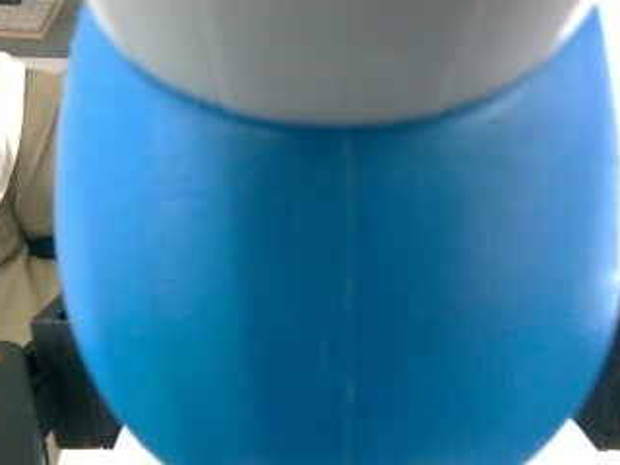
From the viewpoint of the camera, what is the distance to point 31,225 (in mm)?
368

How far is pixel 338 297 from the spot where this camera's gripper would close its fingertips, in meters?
0.065

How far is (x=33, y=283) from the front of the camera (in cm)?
33.1

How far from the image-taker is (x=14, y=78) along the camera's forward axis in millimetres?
353

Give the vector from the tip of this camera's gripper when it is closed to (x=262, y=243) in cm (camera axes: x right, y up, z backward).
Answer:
(-0.9, 0.5, 6.6)

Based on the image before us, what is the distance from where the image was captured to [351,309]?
0.158 ft

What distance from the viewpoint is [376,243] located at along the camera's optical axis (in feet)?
0.154

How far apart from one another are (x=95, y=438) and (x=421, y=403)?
0.059 meters

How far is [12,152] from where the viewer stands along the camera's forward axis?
33.4 cm

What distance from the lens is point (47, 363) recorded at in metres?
0.070

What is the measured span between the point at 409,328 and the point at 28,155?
39.4 cm

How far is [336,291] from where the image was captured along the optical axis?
0.048 meters

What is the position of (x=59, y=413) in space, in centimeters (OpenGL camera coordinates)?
(-4.3, -3.1, -7.0)

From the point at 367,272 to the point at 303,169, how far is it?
1.3 centimetres

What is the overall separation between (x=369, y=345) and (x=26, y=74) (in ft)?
1.447

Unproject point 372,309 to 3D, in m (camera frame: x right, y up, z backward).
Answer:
(0.007, -0.009, -0.049)

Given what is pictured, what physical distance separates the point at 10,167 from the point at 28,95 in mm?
69

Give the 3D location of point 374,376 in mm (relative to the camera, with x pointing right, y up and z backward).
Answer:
(8, -17, -51)

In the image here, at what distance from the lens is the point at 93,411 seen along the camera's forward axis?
73 mm
